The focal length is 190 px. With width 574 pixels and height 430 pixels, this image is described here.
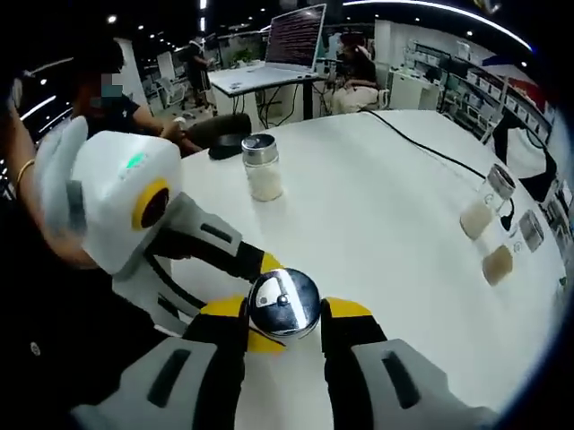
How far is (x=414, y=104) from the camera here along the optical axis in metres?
2.228

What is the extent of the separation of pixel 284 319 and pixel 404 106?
3.560m

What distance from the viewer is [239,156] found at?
36.6 cm

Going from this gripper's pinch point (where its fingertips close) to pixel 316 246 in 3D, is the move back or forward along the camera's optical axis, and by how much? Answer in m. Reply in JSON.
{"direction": "forward", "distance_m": 0.096}

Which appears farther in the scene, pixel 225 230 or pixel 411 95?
pixel 411 95

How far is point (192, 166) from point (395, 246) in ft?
1.319

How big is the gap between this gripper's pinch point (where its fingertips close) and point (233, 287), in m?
0.100

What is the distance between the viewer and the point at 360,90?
1465mm

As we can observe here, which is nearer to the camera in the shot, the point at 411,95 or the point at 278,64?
the point at 278,64

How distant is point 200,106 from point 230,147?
347.6cm

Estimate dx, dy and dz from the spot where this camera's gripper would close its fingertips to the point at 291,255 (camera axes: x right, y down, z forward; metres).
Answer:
(-0.003, -0.007, 0.091)

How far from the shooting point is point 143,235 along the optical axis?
0.073 m

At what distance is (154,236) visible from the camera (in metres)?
0.107

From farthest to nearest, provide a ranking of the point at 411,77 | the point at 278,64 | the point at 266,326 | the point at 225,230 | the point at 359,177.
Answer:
the point at 411,77 → the point at 278,64 → the point at 359,177 → the point at 225,230 → the point at 266,326

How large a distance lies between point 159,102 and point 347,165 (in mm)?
5274

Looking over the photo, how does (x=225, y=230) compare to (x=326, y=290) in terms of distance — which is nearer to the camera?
(x=225, y=230)

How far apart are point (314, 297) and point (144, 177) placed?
106mm

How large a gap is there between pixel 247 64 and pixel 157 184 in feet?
10.148

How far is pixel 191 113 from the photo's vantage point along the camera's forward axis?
284.3 cm

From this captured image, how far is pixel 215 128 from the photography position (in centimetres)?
84.3

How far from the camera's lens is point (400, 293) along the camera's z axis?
0.173 meters

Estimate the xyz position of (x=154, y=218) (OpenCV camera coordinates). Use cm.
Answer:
(-6.3, 0.2, 7.6)

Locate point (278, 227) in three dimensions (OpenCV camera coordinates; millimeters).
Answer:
(-8, 16, 246)

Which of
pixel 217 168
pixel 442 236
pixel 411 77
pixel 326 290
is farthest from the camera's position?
pixel 411 77

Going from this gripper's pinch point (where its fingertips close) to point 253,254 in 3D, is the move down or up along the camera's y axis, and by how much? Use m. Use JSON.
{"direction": "up", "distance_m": 0.023}

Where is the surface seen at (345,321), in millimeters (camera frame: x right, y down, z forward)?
(29, 51, 77)

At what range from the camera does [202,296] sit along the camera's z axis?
188mm
